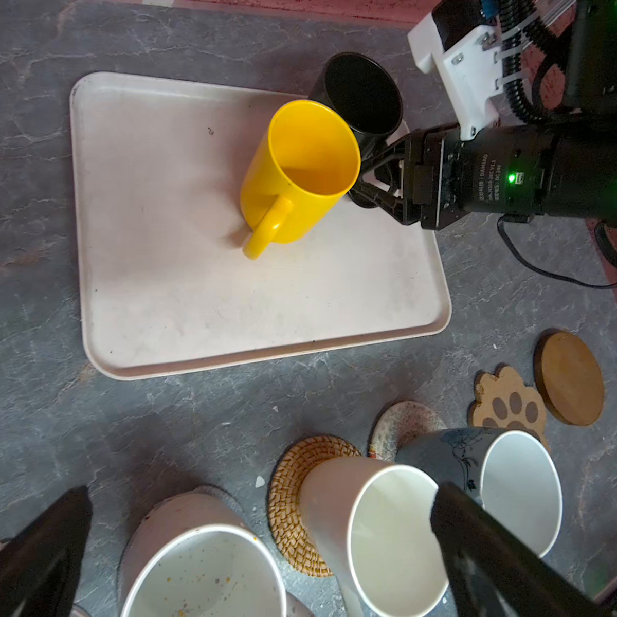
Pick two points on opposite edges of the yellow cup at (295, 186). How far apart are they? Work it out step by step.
Actual size ≈ 11.9 cm
Edges: (268, 244), (332, 110)
Size in the image = √((332 − 268)² + (244 − 110)²) = 148 px
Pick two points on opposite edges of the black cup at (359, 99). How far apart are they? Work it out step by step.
Actual size ≈ 8.2 cm
Edges: (327, 61), (390, 134)
Size in the image = √((390 − 327)² + (134 − 61)²) = 96 px
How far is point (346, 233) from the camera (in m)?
0.387
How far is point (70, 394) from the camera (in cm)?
27.3
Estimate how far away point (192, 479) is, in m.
0.289
